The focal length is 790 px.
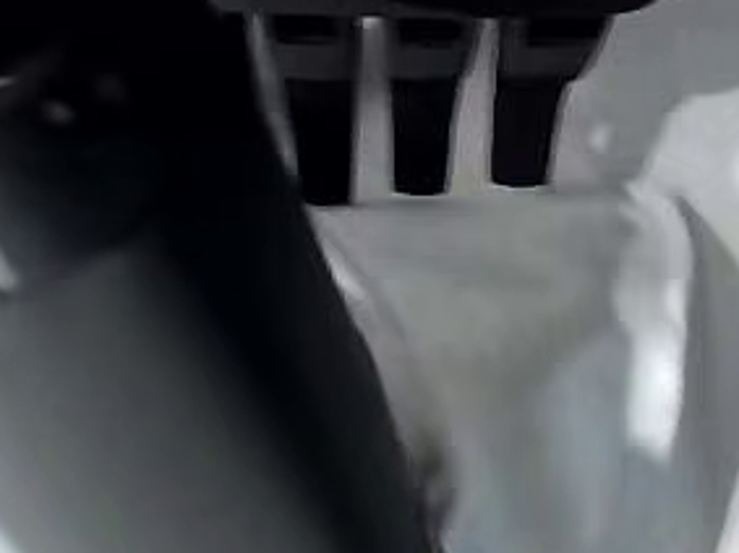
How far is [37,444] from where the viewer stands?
7.0 centimetres

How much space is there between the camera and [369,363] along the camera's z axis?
0.091 metres

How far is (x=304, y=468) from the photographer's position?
8.1cm

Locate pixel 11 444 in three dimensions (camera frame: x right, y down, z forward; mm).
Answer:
(-32, 15, 70)

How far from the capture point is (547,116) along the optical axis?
12.2 cm

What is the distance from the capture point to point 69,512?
76 millimetres

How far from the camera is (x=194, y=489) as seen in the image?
76mm

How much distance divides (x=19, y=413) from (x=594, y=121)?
114mm

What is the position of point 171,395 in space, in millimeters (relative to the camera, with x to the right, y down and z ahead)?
(-18, 11, 70)

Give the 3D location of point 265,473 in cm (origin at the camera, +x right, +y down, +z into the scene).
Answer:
(-1.0, 2.0, 7.8)

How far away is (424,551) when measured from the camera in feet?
0.336

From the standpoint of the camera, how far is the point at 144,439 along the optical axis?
0.072 m

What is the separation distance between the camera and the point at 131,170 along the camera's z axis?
0.201 ft
